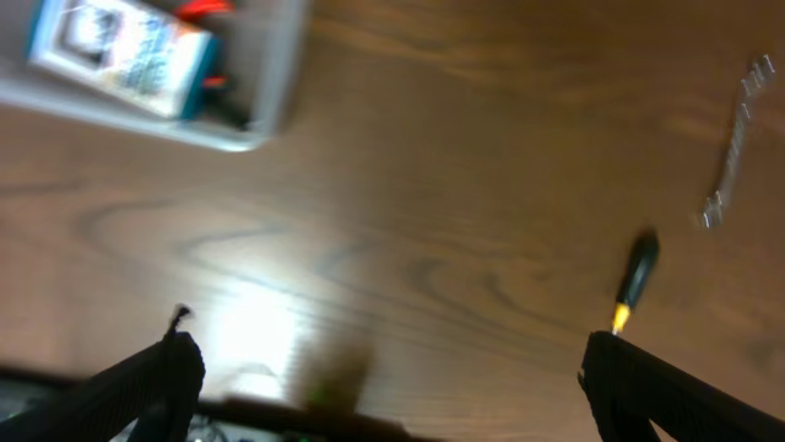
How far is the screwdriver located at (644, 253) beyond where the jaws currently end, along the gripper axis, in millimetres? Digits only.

275

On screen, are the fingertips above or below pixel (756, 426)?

above

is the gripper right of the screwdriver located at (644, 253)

no

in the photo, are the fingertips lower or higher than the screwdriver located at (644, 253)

lower

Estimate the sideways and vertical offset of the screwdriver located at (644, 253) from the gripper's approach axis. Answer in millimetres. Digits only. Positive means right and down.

253, 124

